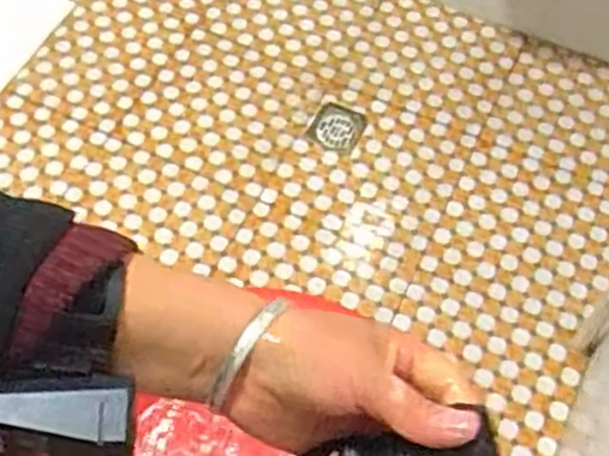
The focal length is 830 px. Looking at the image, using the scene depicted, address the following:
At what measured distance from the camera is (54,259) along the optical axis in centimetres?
36.7

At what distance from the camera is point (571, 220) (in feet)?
4.633

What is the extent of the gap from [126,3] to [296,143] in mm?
470

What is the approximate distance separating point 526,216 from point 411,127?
26.9 centimetres

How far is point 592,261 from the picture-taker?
1.372 metres

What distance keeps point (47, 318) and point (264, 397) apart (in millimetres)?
102

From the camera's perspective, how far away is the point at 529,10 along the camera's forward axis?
1566mm

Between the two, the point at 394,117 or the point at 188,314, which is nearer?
the point at 188,314

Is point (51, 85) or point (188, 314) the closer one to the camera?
point (188, 314)

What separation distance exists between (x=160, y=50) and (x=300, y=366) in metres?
1.317

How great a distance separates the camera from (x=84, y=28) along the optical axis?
1.636 meters

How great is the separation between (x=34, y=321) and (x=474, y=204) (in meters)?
1.158

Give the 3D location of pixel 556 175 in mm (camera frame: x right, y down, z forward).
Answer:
(450, -94, 1471)

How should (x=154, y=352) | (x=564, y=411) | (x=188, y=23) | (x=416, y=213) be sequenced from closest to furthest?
(x=154, y=352)
(x=564, y=411)
(x=416, y=213)
(x=188, y=23)

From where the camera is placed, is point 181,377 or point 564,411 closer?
point 181,377

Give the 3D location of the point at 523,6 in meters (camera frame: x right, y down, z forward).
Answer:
(0.419, -0.425, 1.566)

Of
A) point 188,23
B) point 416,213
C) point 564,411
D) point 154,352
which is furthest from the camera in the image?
point 188,23

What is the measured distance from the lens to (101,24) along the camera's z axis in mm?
1641

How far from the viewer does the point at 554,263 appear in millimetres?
1366

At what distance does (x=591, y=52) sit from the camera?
157.5 cm

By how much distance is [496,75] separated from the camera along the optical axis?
1.575 m

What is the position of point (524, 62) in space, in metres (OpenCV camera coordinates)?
(0.425, -0.319, 1.579)

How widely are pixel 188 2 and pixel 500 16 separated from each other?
0.616 metres
